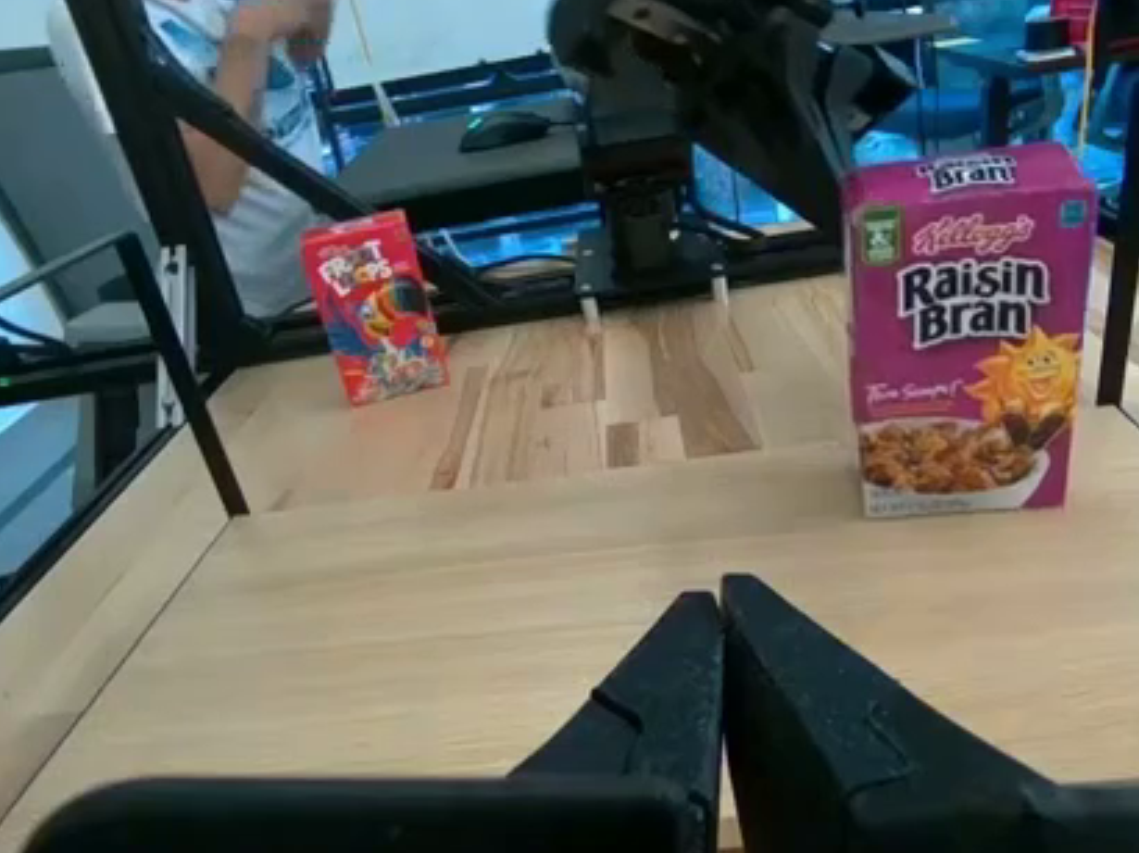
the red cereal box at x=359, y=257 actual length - 12 centimetres
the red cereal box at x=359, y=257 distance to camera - 61 centimetres
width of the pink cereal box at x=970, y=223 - 7 centimetres
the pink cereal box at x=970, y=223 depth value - 28 centimetres
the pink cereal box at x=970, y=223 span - 13 centimetres
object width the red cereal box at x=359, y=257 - 7 centimetres
